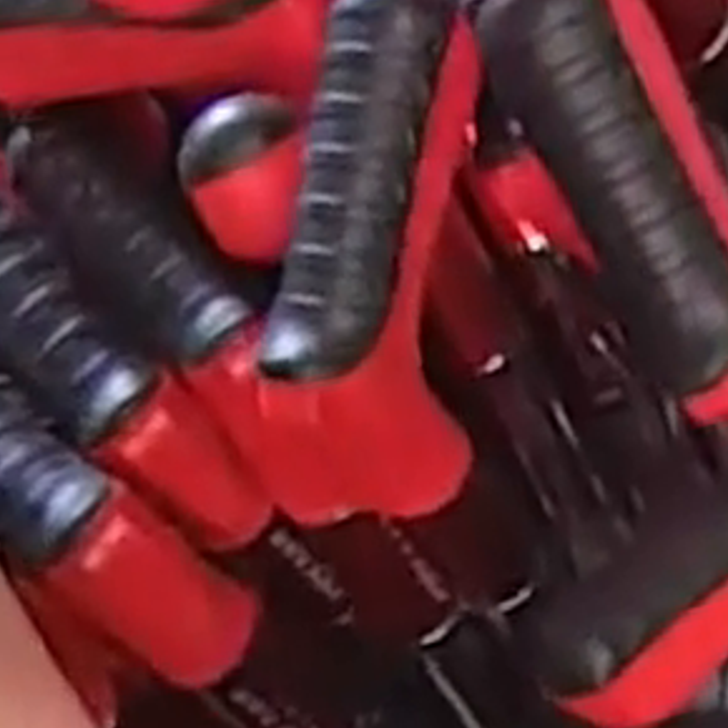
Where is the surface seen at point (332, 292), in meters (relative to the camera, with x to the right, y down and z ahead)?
(-0.007, -0.017, 0.456)

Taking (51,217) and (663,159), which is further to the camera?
(51,217)

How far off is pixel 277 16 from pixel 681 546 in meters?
0.174

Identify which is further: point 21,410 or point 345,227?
point 21,410

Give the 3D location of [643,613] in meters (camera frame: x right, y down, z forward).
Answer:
(0.070, 0.063, 0.468)

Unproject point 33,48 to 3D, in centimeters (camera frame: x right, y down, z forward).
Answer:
(-8.9, -8.5, 51.9)

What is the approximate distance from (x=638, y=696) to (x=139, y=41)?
21.9 cm

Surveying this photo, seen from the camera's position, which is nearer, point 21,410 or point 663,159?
point 663,159

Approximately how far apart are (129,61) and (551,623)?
188mm

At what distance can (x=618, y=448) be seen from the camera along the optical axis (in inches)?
22.74

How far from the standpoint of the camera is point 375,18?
0.463m

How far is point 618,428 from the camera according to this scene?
1.892ft

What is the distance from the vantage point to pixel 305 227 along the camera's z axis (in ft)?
1.517

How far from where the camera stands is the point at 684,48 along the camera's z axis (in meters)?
0.515

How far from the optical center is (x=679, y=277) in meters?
0.443

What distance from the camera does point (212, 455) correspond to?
0.517 m

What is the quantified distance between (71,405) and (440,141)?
0.125 m

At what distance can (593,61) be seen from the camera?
1.427 feet

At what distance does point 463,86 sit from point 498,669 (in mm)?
241

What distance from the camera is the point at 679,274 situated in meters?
0.443
